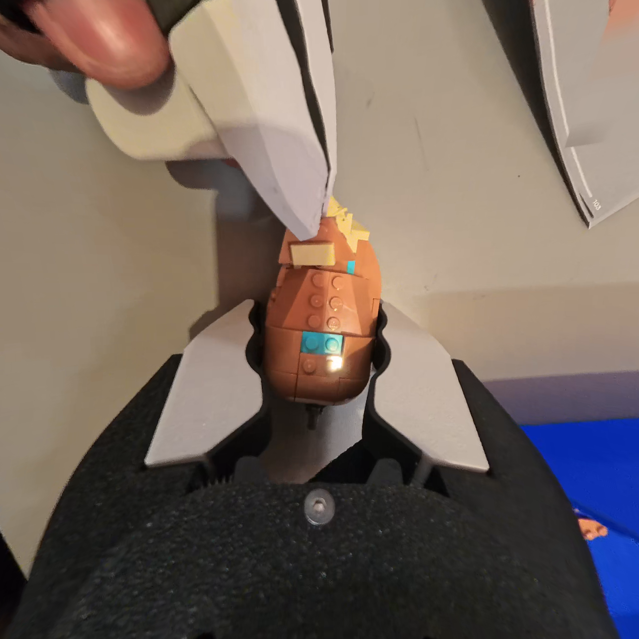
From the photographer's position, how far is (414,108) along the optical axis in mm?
136

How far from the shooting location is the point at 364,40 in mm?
131

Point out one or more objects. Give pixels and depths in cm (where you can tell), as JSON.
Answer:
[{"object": "brown lego model", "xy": [321, 332], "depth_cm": 10.3}, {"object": "grey booklet", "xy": [594, 113]}, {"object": "blue bin", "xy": [587, 483], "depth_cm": 10.6}, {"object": "tan tile", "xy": [312, 254], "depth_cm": 9.7}]

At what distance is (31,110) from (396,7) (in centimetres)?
18.2

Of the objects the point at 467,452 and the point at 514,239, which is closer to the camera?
the point at 467,452

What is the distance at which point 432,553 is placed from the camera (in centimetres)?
4.5

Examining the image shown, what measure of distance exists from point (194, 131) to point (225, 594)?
0.097m

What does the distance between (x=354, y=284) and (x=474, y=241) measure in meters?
0.086

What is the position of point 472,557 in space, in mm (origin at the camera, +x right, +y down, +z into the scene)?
(25, 39, 44)

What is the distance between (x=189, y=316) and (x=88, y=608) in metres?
0.122

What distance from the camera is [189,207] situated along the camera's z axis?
0.138 meters

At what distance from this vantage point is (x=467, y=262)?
148 mm

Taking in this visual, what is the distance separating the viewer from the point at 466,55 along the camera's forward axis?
0.437 feet

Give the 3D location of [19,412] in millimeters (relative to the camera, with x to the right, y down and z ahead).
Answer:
(-166, 52, 149)

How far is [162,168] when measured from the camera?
135 millimetres

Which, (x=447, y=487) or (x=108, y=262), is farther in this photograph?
(x=108, y=262)

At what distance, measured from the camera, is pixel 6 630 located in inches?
5.96

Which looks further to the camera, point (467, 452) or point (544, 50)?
point (544, 50)
